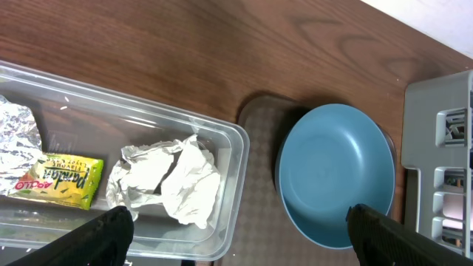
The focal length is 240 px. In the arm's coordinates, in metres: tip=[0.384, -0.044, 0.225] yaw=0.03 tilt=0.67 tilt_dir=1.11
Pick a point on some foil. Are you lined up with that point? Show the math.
Foil: at (20, 137)
Spot straight below the gripper: (177, 181)
Error right in the picture ≈ -0.162 m
Error up in the picture ≈ 0.048 m
Picture right, in the arm's axes = (cos(yaw), sin(yaw)) = (cos(0.03), sin(0.03)) = (1.000, 0.030)
Picture up, in the arm's axes = (-sin(yaw), cos(yaw)) = (-0.030, 1.000)
Move = error right × picture right + error up × picture up = -0.162 × (1.000, 0.030) + 0.048 × (-0.030, 1.000) = (-0.163, 0.043) m
Goal = tip + move = (0.384, -0.044) + (-0.163, 0.043) = (0.221, -0.001) m
Length of the move = √((-0.163)² + 0.043²) = 0.169 m
Lined up (within 0.02 m)? 0.169 ≥ 0.02, so no
